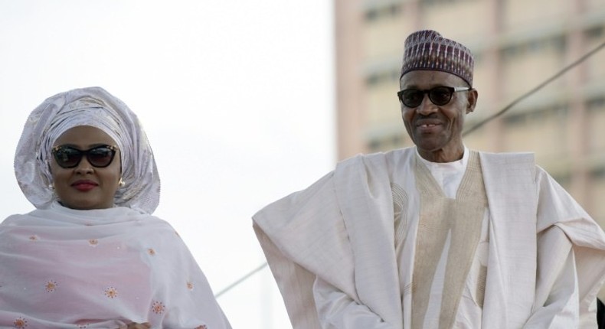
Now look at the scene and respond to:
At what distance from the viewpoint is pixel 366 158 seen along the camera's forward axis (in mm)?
6246

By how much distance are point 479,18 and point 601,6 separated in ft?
13.9

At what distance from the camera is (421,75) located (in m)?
5.99

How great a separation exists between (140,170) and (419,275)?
1.17 metres

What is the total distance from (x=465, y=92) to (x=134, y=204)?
55.7 inches

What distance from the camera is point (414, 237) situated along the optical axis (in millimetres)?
5883

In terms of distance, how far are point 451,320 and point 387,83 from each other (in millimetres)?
37287

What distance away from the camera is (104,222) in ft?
18.4

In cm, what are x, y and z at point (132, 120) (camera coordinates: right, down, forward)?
(-66, -17, 580)

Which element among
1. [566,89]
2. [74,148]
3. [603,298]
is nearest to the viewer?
[74,148]

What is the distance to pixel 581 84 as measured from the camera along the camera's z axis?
123 feet

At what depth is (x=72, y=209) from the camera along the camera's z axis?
5637 mm

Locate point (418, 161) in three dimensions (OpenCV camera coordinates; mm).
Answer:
(480, -14, 6141)

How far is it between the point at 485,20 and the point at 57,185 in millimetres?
35458

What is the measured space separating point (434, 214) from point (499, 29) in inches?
1357

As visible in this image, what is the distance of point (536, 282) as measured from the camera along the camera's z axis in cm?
589

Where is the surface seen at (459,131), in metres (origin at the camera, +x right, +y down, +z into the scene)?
(0.64, -0.14, 6.05)

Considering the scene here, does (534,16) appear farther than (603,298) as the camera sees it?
Yes

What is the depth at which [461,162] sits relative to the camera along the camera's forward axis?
612cm

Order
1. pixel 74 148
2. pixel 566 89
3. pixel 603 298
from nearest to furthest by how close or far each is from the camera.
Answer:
pixel 74 148
pixel 603 298
pixel 566 89

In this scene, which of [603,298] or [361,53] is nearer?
[603,298]

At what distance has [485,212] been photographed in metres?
6.01

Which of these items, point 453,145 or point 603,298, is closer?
point 453,145
